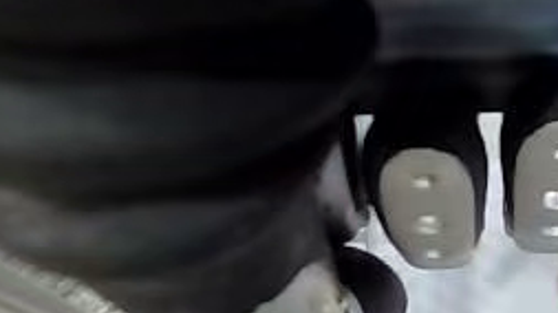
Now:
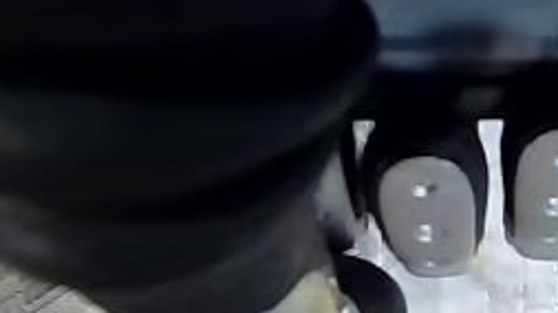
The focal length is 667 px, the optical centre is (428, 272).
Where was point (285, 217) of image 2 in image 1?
on the gripper
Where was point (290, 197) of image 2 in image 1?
on the gripper
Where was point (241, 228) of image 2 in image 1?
on the gripper
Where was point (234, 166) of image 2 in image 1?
on the gripper
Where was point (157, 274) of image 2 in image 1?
on the gripper
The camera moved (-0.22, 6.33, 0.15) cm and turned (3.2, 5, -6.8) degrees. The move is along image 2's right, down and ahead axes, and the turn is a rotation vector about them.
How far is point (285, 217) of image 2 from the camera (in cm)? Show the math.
Match in image 1: it moves with the camera, so can't triangulate
Estimated depth ≈ 6.5 cm
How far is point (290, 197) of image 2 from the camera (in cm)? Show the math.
Match in image 1: it moves with the camera, so can't triangulate
Estimated depth ≈ 6.3 cm
